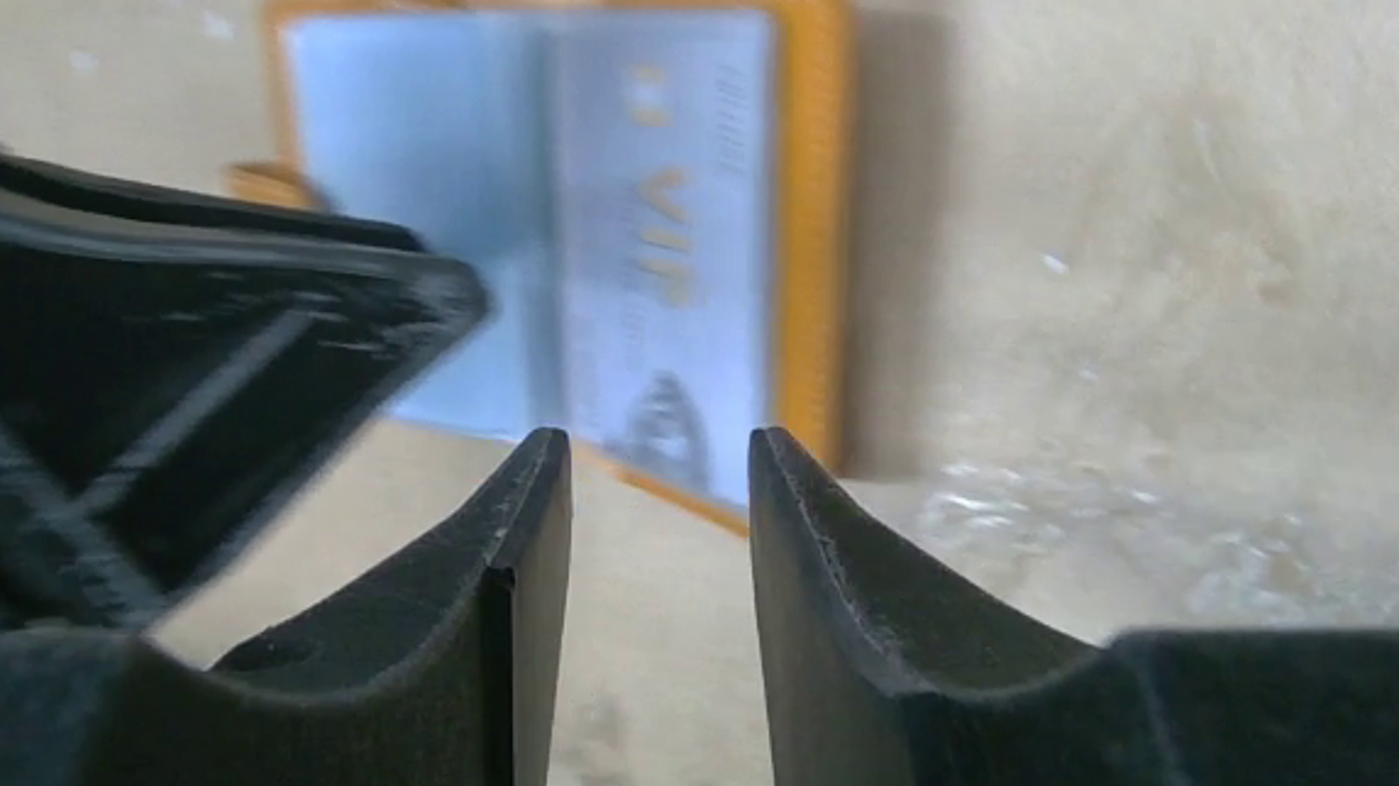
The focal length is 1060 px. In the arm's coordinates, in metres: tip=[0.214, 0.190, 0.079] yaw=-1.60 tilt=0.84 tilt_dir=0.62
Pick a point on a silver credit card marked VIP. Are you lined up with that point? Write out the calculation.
Silver credit card marked VIP: pixel (660, 76)
Where the gripper would land, going straight down: (828, 361)
Gap right in the picture ≈ -0.034 m
Gap up in the picture ≈ 0.049 m
Picture right, in the arm's axes = (cos(yaw), sin(yaw)) = (cos(-1.60), sin(-1.60)) = (-0.029, -1.000)
Picture up, in the arm's axes = (-sin(yaw), cos(yaw)) = (1.000, -0.029)
Move = gap right * picture right + gap up * picture up = -0.034 * (-0.029, -1.000) + 0.049 * (1.000, -0.029) = (0.050, 0.033) m
Goal = tip + move = (0.214, 0.190) + (0.050, 0.033) = (0.264, 0.223) m
Length of the move = sqrt(0.050^2 + 0.033^2) = 0.060 m
Lined up (within 0.02 m)? 0.060 >= 0.02, so no
